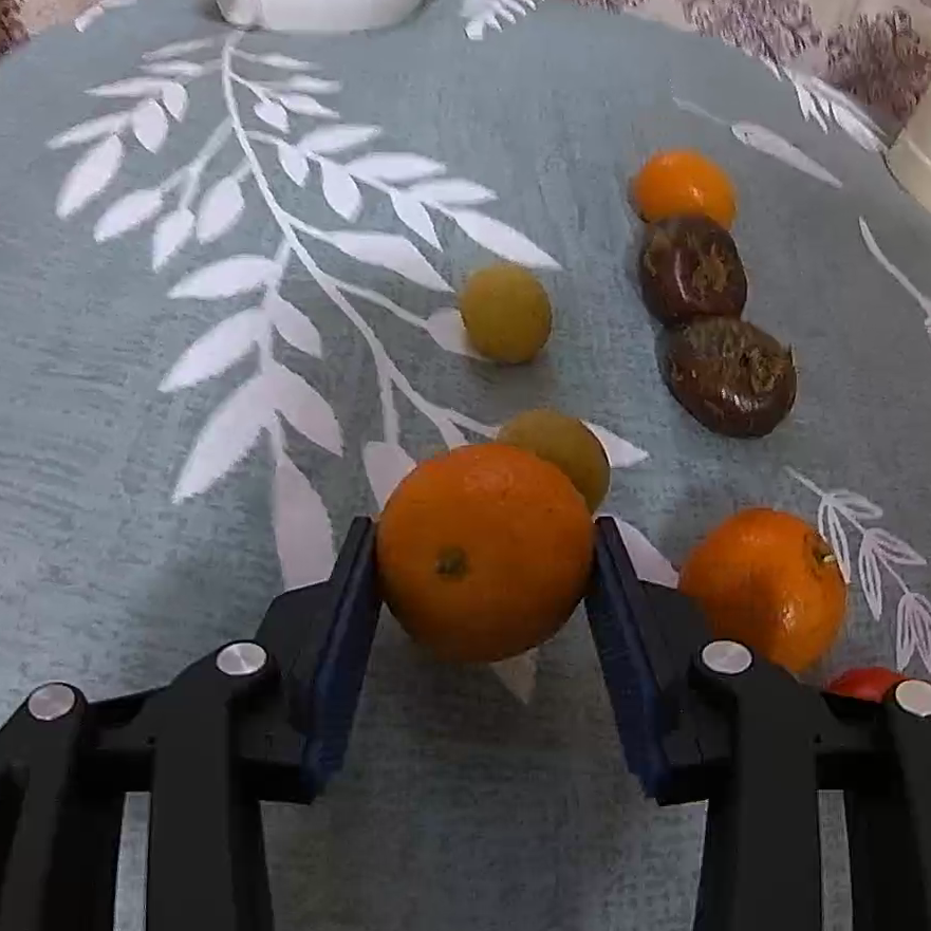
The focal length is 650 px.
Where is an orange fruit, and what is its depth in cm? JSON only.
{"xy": [482, 547], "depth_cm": 10.0}
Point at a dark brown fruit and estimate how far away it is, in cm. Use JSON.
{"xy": [728, 371], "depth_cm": 17.6}
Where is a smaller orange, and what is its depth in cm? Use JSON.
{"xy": [675, 180], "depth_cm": 23.6}
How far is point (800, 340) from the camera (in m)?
0.22
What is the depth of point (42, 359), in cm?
14.9
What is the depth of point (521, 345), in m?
0.18
